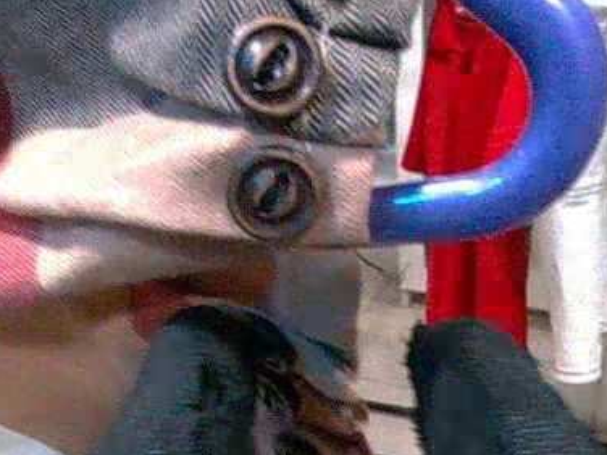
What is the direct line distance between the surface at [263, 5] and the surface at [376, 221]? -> Roughly 27 millimetres in a straight line.
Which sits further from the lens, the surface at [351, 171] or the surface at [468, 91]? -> The surface at [468, 91] sits farther back.
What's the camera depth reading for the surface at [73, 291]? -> 83 millimetres.
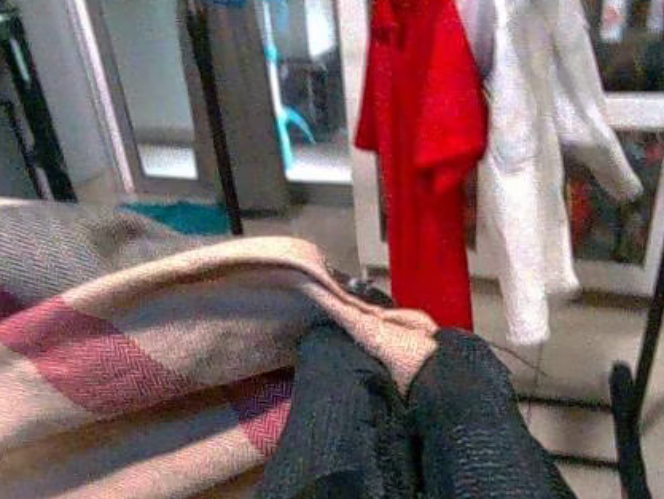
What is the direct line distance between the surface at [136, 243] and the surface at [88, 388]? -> Roughly 31 millimetres in a straight line.
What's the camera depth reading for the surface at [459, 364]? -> 79 millimetres.
